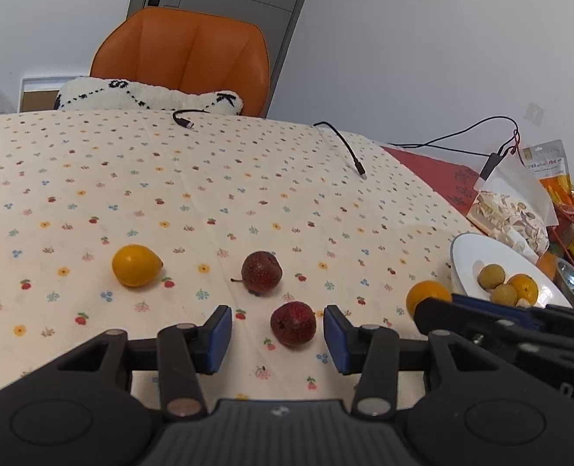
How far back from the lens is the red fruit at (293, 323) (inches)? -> 6.3 inches
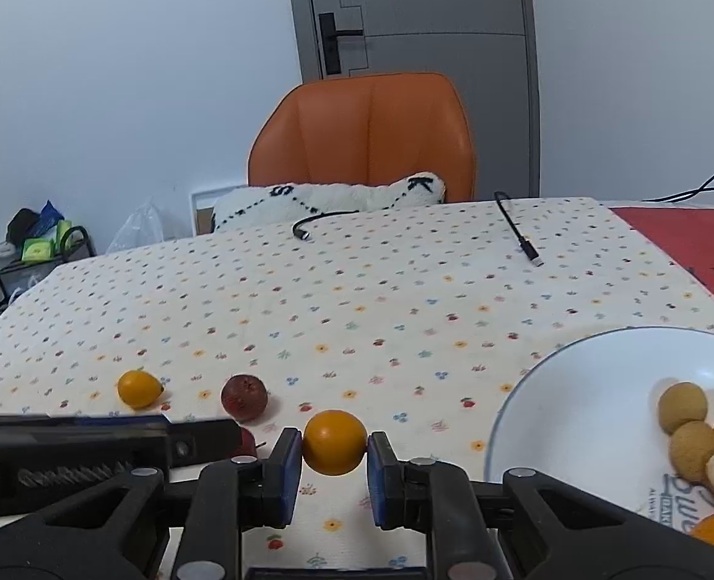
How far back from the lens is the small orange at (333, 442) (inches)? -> 5.0 inches
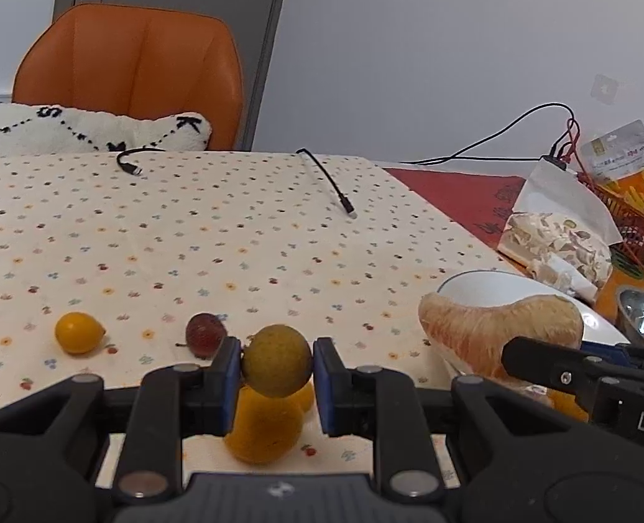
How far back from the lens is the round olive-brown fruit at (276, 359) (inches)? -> 5.6 inches
